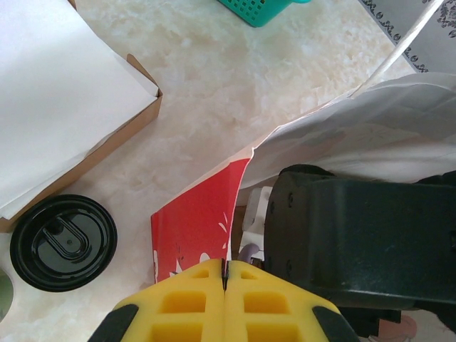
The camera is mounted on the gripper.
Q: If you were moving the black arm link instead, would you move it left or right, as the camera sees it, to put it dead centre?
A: Left.
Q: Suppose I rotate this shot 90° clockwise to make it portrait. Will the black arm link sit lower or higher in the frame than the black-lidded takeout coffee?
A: Lower.
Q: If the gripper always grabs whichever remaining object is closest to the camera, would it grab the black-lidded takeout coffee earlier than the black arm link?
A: No.
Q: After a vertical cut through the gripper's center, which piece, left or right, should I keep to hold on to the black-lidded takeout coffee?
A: Left.
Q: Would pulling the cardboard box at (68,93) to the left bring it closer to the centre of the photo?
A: No.
